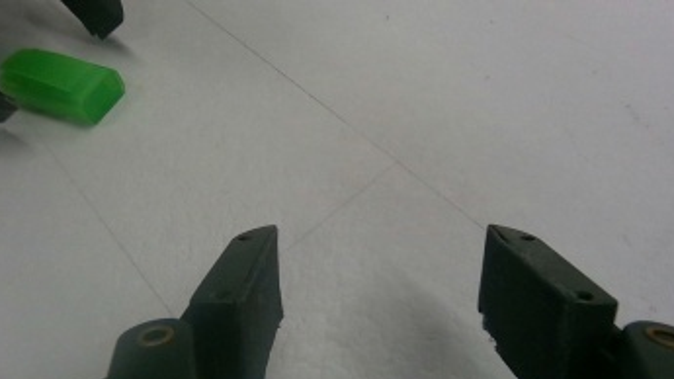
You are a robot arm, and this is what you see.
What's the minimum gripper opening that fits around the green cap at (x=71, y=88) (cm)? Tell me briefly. Somewhere near 2.4 cm.
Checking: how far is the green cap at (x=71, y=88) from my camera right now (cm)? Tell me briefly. I'd estimate 15.8 cm.
